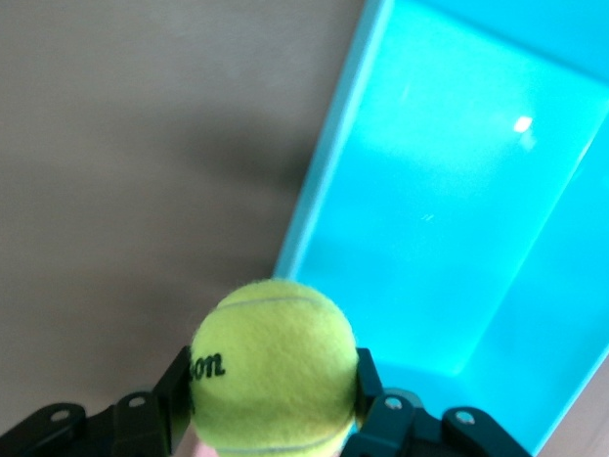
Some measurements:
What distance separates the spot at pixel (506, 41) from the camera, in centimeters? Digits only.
27.3

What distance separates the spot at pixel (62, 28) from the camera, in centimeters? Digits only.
24.6

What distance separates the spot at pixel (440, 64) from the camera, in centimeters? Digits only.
27.9

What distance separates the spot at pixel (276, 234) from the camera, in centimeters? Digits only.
31.3

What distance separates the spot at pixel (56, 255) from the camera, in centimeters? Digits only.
29.9

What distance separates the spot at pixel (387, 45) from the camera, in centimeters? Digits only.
27.0

